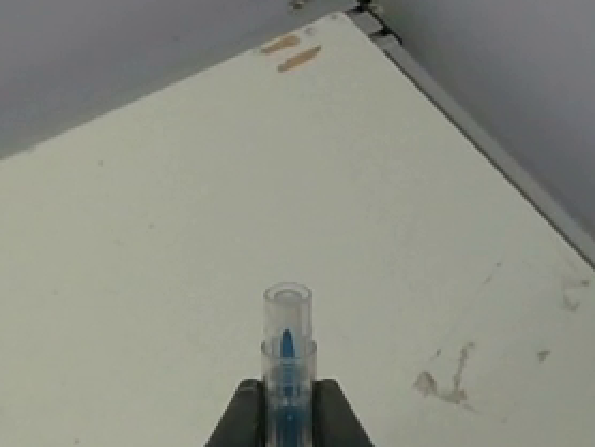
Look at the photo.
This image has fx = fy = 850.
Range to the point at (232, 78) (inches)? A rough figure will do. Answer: About 21 in.
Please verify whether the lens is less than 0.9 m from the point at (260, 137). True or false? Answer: True.
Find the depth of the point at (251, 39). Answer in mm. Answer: About 557 mm.
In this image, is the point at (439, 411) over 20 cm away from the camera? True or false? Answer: True.
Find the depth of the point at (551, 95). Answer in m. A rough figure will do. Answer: About 0.46 m.
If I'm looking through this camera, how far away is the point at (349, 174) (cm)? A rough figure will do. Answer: About 47 cm.
